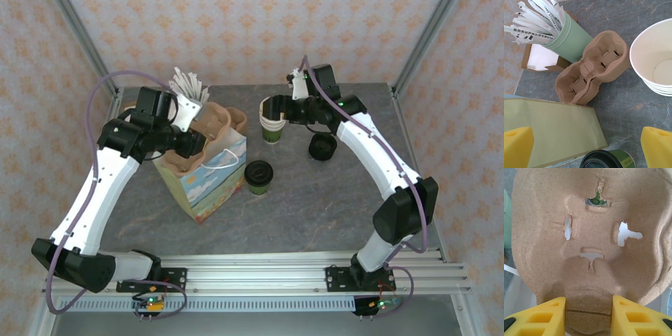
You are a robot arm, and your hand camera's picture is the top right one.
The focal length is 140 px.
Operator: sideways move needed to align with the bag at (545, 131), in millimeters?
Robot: left: 65 millimeters
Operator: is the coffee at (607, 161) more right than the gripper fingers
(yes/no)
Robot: yes
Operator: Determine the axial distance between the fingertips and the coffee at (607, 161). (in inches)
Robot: 3.1 inches
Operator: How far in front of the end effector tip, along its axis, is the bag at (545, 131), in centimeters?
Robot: 9.4 centimeters
